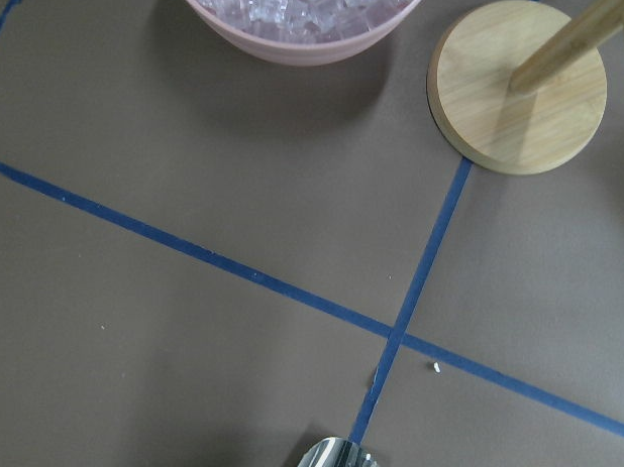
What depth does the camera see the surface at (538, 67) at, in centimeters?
33.0 centimeters
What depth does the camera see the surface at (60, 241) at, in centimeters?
36.7 centimeters
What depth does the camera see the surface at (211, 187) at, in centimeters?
37.5 centimeters
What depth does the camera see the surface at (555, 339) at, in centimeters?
37.1 centimeters
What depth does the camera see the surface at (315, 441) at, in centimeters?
35.8 centimeters
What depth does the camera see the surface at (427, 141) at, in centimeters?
38.3 centimeters
